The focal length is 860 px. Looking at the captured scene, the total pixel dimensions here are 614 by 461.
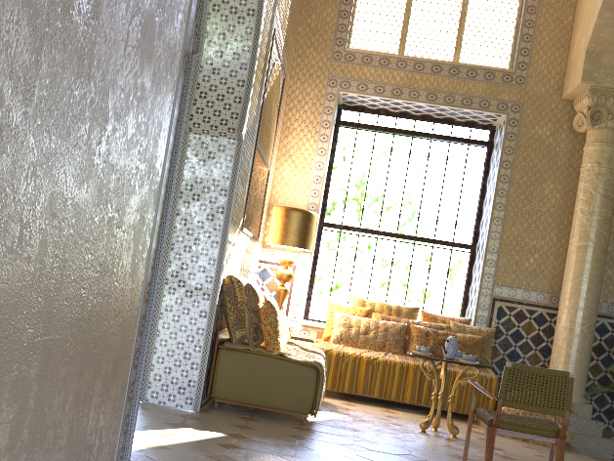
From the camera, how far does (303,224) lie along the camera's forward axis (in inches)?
535

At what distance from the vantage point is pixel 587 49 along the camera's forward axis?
44.8 feet

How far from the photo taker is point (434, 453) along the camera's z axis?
959cm

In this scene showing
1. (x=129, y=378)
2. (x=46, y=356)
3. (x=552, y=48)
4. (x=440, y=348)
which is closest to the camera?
(x=46, y=356)

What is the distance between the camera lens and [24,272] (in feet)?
11.7

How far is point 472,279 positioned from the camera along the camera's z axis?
1532 cm

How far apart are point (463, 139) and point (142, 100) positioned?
11251mm

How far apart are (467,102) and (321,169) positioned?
265 centimetres

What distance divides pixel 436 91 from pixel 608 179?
10.2ft

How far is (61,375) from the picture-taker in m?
4.32

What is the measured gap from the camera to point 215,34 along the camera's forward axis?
9.82 m

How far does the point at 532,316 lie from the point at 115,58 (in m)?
11.3

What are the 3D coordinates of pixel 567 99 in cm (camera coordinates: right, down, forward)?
(426, -214, 1467)

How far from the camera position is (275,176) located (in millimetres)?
14782

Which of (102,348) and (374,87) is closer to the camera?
(102,348)

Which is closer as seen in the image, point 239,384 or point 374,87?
point 239,384

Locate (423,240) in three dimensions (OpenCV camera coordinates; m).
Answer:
(2.05, 0.19, 15.58)

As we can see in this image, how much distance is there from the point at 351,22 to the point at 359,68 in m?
0.91

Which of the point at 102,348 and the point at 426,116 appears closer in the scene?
the point at 102,348

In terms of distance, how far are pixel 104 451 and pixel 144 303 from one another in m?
1.08

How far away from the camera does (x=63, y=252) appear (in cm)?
406

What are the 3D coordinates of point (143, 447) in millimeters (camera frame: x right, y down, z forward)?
(-1397, 1852, 7218)

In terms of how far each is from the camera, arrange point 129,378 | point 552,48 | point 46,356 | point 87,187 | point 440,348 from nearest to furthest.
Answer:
point 46,356 < point 87,187 < point 129,378 < point 440,348 < point 552,48
